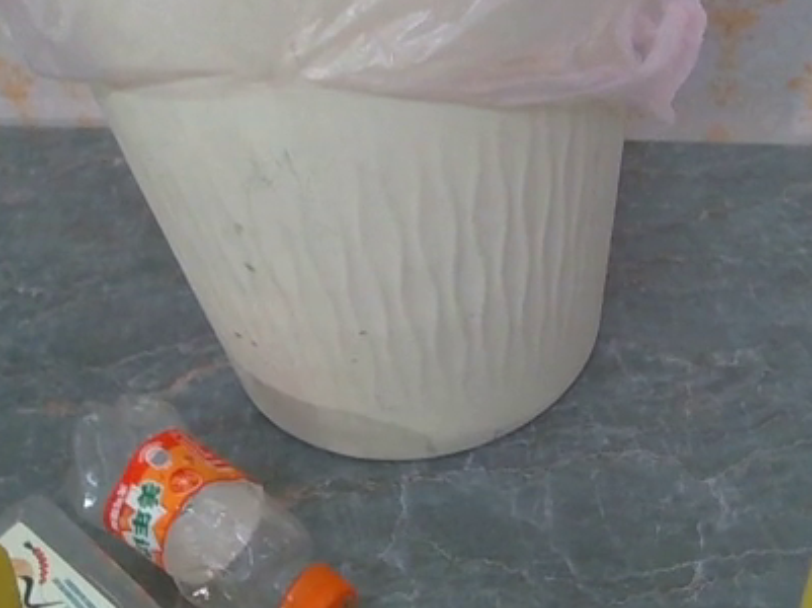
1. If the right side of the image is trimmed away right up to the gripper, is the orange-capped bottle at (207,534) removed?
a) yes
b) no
b
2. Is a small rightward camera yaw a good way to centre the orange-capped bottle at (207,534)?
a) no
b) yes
a
